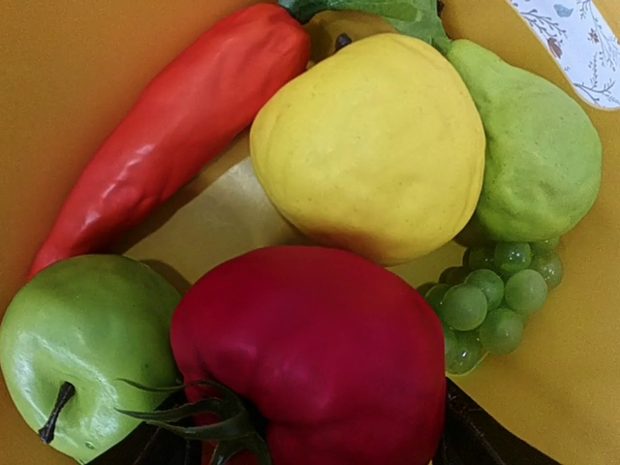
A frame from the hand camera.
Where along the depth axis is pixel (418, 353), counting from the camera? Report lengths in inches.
Roughly 2.6 inches.

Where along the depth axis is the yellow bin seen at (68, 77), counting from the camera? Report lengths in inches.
Roughly 2.8 inches.

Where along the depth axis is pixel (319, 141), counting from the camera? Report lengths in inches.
Roughly 3.2 inches.

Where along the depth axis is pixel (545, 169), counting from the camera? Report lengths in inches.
Roughly 3.5 inches.

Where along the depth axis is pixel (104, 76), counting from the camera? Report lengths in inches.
Roughly 3.3 inches.

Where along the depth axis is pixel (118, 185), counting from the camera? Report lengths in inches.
Roughly 4.0 inches.

